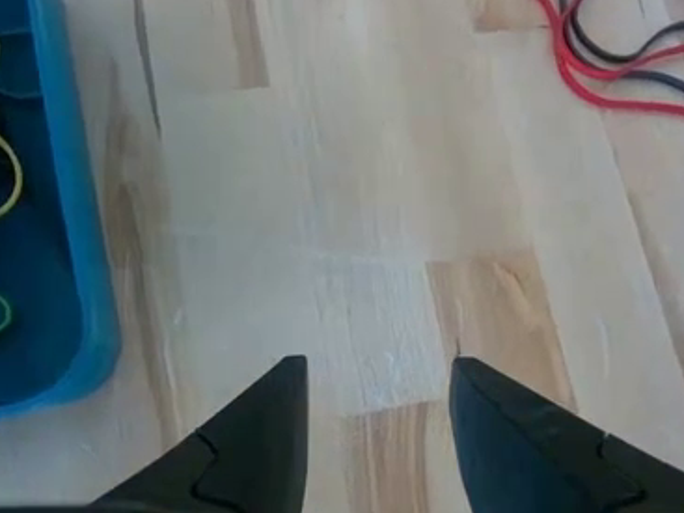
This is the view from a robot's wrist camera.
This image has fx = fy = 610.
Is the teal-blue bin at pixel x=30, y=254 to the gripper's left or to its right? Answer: left
